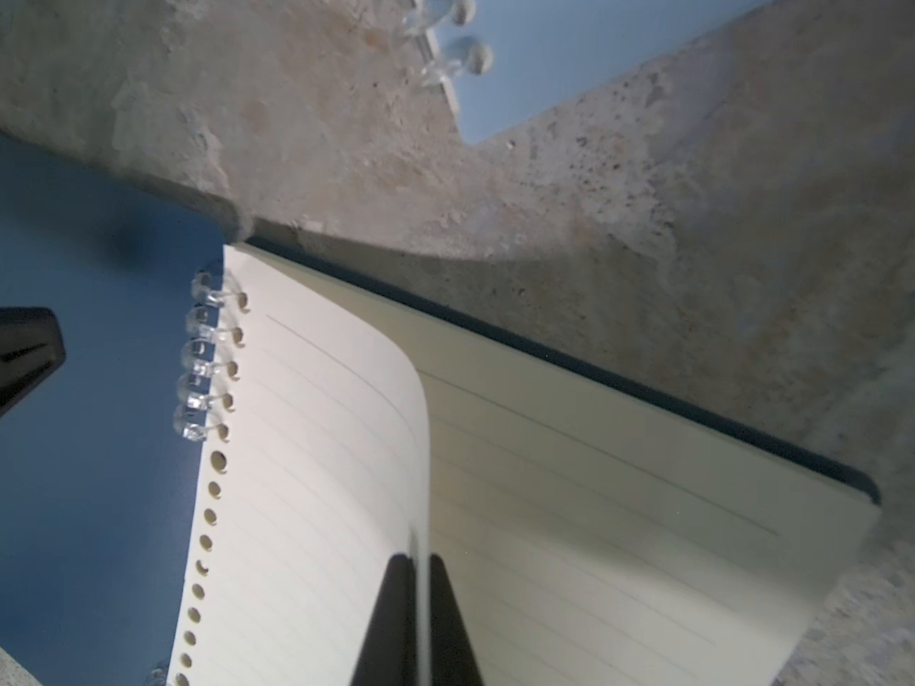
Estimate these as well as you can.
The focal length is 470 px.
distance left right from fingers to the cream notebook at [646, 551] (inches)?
Right by 2.1 in

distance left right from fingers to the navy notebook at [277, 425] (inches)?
Left by 1.4 in

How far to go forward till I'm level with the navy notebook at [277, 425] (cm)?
4.5 cm

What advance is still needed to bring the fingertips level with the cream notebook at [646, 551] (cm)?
1.1 cm

